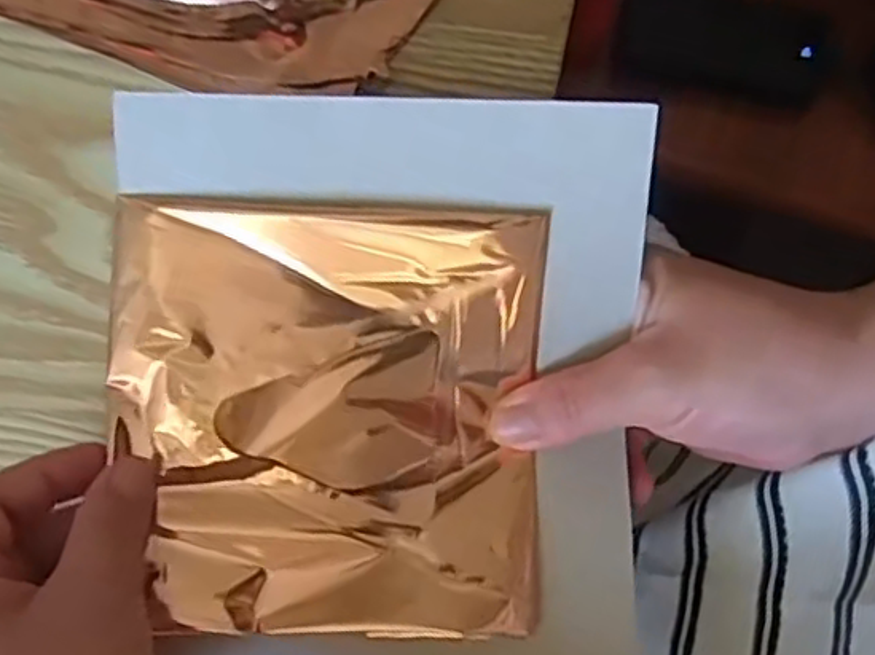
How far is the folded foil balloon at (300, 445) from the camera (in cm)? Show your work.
Endpoints: (326, 207), (326, 635)
Actual span ~ 13.4 cm
Apparent span = 635 - 207 = 428 px
Focal length ~ 920 px
Distance from the camera = focal length * actual span / apparent span = 920 * 13.4 / 428 = 28.8 cm
